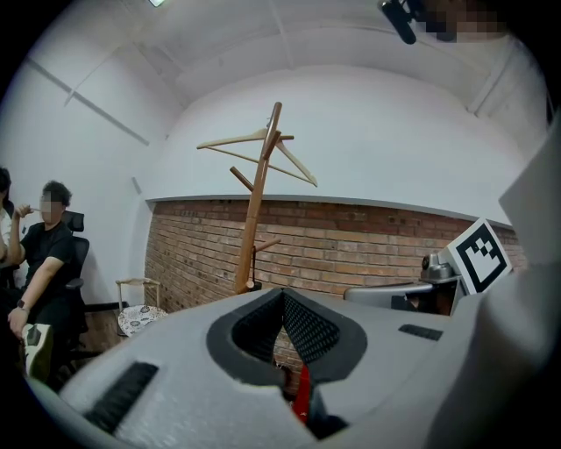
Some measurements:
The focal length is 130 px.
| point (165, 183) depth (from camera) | 105 cm |
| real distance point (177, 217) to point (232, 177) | 78 cm |
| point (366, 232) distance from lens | 66 cm |
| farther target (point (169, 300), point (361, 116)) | Point (169, 300) |
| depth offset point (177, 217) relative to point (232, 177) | 29 cm |
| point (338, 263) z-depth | 67 cm |
